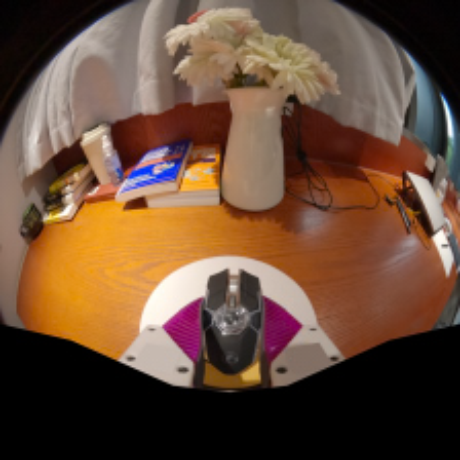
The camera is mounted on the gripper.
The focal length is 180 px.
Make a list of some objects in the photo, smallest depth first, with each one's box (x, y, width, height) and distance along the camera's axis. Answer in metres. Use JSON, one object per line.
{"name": "white vase", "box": [222, 86, 63, 126], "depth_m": 0.294}
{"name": "clear plastic bottle", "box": [103, 136, 20, 49], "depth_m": 0.324}
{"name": "orange book", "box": [146, 144, 76, 63], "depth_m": 0.331}
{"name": "blue book", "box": [115, 140, 78, 61], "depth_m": 0.345}
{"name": "black cable", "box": [283, 101, 97, 111], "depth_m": 0.410}

